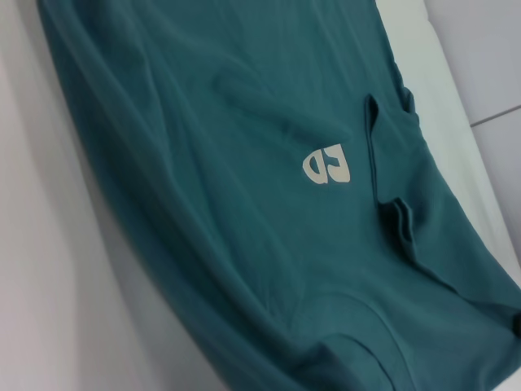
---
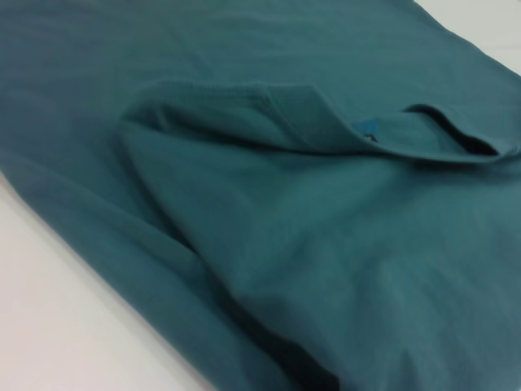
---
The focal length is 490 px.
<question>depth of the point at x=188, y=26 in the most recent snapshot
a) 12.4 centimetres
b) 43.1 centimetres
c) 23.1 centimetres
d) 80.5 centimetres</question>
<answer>b</answer>
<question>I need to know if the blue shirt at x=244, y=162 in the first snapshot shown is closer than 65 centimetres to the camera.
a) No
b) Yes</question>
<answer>b</answer>
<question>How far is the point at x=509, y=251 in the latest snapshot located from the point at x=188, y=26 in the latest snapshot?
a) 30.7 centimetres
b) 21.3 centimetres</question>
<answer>a</answer>
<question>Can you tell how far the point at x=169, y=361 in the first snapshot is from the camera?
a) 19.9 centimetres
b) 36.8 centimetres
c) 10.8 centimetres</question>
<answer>a</answer>
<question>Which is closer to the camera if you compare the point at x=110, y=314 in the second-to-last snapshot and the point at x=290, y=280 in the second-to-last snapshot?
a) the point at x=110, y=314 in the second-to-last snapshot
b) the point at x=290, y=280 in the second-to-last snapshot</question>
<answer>a</answer>
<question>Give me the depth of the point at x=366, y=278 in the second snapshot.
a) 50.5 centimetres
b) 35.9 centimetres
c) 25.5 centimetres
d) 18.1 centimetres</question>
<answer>c</answer>
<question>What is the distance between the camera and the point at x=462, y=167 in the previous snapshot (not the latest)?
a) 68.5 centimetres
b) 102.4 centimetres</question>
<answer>a</answer>
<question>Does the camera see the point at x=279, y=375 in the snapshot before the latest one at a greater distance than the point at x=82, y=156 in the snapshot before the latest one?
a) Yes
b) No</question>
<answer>a</answer>
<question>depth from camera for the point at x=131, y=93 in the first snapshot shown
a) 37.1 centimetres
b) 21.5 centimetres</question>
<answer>b</answer>
